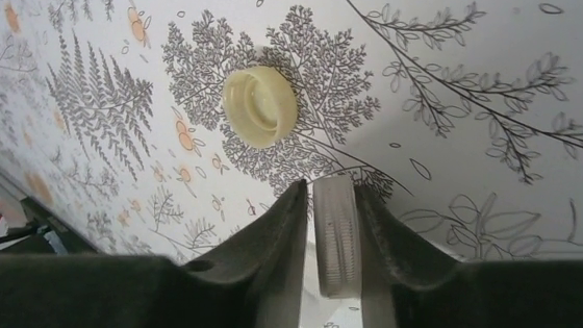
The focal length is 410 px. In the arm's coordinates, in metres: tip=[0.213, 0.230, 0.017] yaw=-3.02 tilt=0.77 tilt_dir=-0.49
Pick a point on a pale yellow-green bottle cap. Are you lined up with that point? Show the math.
Pale yellow-green bottle cap: pixel (258, 105)
Spot straight below the gripper: (330, 191)
Error right in the picture ~ -0.041 m
Error up in the picture ~ 0.021 m
Picture right, in the arm's axes = (cos(yaw), sin(yaw)) = (cos(-3.02), sin(-3.02)) = (-0.993, -0.121)
Picture up, in the arm's axes = (-sin(yaw), cos(yaw)) = (0.121, -0.993)
Move = error right * picture right + error up * picture up = -0.041 * (-0.993, -0.121) + 0.021 * (0.121, -0.993) = (0.043, -0.016) m
Target = tip + move = (0.213, 0.230) + (0.043, -0.016) = (0.256, 0.214) m
Distance to move = sqrt(0.043**2 + (-0.016)**2) = 0.046 m
Lined up (within 0.02 m)? 0.046 >= 0.02, so no
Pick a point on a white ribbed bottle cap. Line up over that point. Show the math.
White ribbed bottle cap: pixel (336, 245)
Spot straight below the gripper: (330, 191)
Error right in the picture ~ 0.015 m
Error up in the picture ~ -0.006 m
Picture right, in the arm's axes = (cos(yaw), sin(yaw)) = (cos(-3.02), sin(-3.02)) = (-0.993, -0.121)
Picture up, in the arm's axes = (-sin(yaw), cos(yaw)) = (0.121, -0.993)
Move = error right * picture right + error up * picture up = 0.015 * (-0.993, -0.121) + (-0.006) * (0.121, -0.993) = (-0.016, 0.004) m
Target = tip + move = (0.213, 0.230) + (-0.016, 0.004) = (0.197, 0.234) m
Distance to move = sqrt((-0.016)**2 + 0.004**2) = 0.016 m
Lined up before moving (within 0.02 m)? 0.016 < 0.02, so yes
